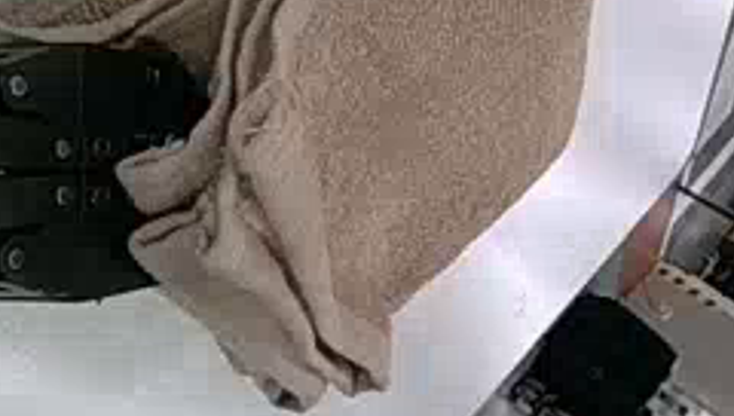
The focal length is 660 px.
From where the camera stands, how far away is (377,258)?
24.6cm

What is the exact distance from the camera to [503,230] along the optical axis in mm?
466

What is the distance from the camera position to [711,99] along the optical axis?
4277 millimetres

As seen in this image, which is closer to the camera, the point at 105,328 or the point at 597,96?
the point at 105,328

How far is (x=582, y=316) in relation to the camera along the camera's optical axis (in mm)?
4197

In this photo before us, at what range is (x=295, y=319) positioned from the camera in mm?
190

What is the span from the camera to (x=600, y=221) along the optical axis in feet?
2.13

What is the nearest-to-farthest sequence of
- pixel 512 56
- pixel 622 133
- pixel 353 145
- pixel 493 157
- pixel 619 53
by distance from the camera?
pixel 353 145, pixel 512 56, pixel 493 157, pixel 619 53, pixel 622 133

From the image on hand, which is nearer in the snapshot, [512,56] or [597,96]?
[512,56]

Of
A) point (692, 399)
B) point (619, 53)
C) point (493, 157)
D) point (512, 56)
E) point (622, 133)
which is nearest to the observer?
point (512, 56)

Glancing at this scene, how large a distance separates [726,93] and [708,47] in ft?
15.23

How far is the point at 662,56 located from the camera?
1.629ft

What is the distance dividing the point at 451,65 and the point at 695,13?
379 mm

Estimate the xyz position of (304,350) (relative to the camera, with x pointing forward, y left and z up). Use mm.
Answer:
(202, 18, -42)

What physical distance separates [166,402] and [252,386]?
0.05 m

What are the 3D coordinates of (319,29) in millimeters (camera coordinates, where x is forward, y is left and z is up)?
(171, 12, 46)

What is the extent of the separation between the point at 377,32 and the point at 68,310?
13.4 cm

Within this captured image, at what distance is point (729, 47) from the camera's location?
391.2cm

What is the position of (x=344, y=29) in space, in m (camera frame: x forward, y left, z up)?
(0.176, 0.006, 0.048)

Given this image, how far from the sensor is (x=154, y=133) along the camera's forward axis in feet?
0.53

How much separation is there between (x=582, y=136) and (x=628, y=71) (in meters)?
0.06

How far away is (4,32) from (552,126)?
0.20 m

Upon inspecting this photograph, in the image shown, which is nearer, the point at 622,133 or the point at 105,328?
the point at 105,328
